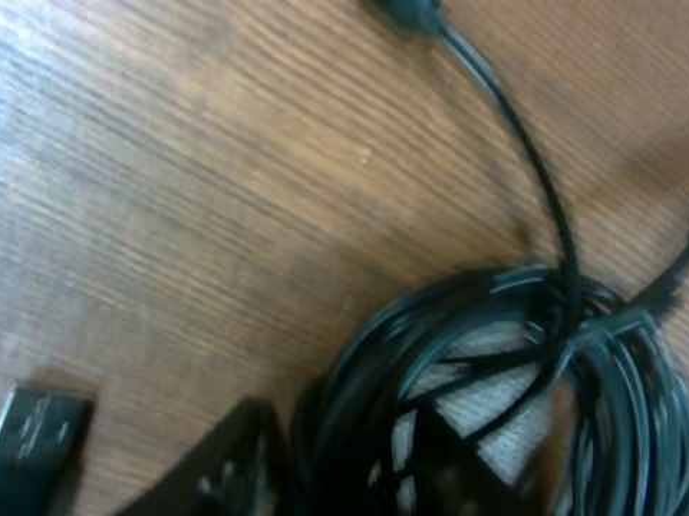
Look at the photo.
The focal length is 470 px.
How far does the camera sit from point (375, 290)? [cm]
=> The estimated depth of point (375, 290) from the camera is 10.7 cm.
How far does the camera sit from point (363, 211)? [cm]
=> The estimated depth of point (363, 211) from the camera is 10.5 cm.
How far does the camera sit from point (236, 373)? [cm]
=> The estimated depth of point (236, 373) from the camera is 10.0 cm.
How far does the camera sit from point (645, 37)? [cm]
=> The estimated depth of point (645, 37) from the camera is 12.3 cm.
